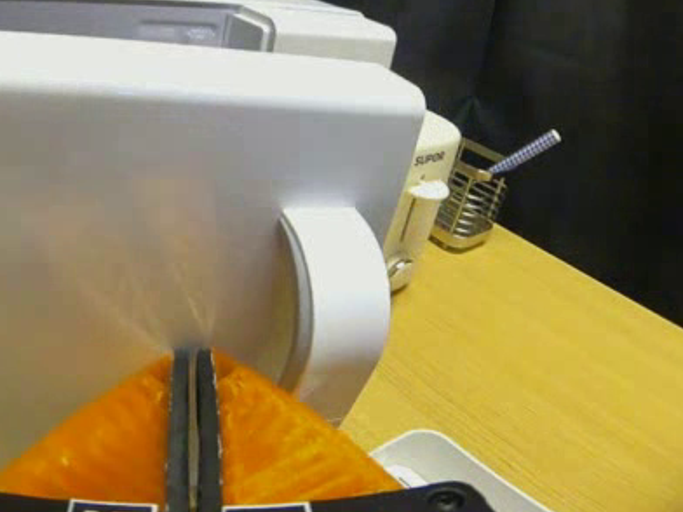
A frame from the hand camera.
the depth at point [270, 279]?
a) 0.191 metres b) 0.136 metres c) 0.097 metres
b

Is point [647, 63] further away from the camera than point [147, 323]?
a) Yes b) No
a

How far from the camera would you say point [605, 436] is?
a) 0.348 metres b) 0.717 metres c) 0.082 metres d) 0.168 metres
a

